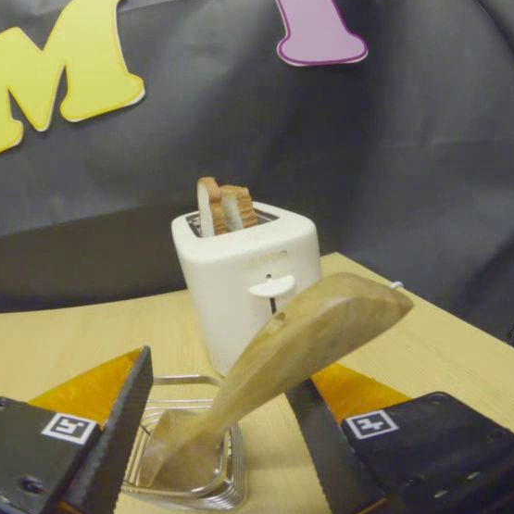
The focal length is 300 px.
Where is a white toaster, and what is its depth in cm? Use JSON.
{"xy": [248, 277], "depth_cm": 23.9}
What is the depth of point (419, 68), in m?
0.381
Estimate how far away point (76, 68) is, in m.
0.409
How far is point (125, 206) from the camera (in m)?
0.456
